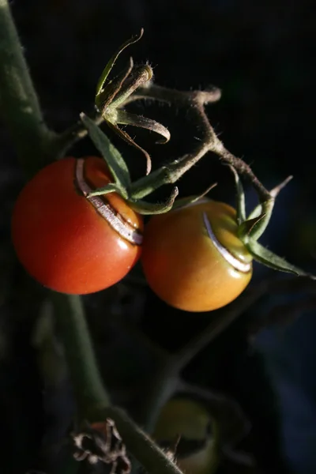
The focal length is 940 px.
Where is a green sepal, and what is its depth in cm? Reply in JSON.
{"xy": [108, 153], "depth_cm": 21.4}
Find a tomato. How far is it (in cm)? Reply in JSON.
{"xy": [75, 227], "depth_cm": 21.2}
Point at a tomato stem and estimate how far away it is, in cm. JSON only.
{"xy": [200, 151], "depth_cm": 20.8}
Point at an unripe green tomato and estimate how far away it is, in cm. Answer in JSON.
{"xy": [196, 257], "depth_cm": 21.8}
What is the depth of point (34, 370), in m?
0.327
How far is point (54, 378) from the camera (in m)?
0.323
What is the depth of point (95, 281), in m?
0.218
